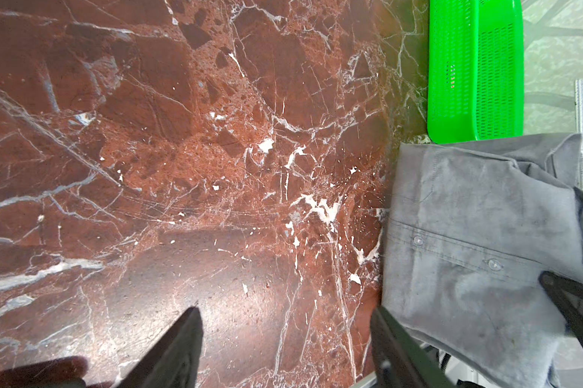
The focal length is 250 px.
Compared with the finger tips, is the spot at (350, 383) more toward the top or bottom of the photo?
The spot at (350, 383) is nearer the bottom of the photo than the finger tips.
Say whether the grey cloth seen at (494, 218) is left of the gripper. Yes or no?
no
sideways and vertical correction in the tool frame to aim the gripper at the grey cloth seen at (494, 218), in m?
Shift 0.261 meters right and 0.095 meters down.
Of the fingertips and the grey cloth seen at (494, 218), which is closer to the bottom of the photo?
The fingertips are nearer the bottom of the photo than the grey cloth seen at (494, 218).
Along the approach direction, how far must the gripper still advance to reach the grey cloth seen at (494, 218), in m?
Around 0.194 meters forward.
